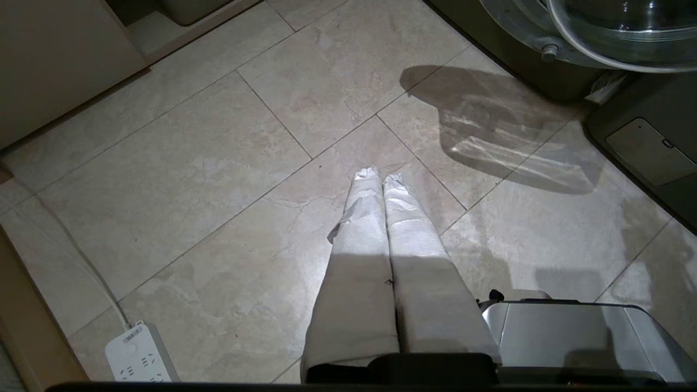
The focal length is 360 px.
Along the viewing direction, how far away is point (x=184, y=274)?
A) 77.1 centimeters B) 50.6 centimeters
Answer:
A)
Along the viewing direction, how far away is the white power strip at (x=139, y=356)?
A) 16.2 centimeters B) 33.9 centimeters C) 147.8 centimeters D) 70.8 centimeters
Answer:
D)
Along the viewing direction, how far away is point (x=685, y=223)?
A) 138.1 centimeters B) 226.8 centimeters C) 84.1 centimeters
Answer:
C)
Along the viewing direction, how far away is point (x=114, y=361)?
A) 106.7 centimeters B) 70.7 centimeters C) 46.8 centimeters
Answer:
B)
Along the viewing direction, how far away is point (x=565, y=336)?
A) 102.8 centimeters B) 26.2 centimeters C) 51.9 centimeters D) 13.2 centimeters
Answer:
C)
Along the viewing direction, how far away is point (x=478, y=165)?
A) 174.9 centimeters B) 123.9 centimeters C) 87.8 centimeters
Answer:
C)
